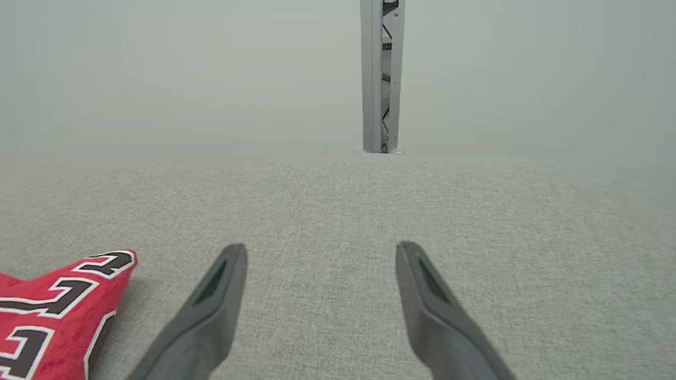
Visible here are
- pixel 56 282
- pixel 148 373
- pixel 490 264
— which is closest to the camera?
pixel 148 373

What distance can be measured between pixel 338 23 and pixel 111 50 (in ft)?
1.455

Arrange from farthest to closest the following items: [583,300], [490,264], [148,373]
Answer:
[490,264], [583,300], [148,373]

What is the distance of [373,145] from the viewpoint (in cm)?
72.7

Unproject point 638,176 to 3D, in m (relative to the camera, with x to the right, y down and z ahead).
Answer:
(0.283, -0.012, 0.359)

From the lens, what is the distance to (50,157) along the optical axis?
0.478 meters

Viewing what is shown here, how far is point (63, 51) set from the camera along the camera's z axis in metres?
0.719

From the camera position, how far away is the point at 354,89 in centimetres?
68.0

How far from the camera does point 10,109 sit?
31.73 inches

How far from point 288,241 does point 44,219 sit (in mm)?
234

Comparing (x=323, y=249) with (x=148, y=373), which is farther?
(x=323, y=249)

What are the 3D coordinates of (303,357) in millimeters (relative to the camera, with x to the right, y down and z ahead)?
(-18, 88, 187)

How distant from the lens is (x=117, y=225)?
0.299m

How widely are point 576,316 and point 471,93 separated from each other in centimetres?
51.4

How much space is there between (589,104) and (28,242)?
30.29 inches

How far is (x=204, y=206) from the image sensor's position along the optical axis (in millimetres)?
321

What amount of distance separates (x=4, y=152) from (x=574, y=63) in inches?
48.96

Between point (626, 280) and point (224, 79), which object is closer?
point (626, 280)

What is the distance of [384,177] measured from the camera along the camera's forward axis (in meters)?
0.366

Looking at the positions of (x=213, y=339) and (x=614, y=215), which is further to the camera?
(x=614, y=215)

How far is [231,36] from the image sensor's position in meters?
0.661

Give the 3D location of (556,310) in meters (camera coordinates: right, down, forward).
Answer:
(0.124, 0.068, 0.211)

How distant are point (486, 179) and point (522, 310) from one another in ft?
0.561
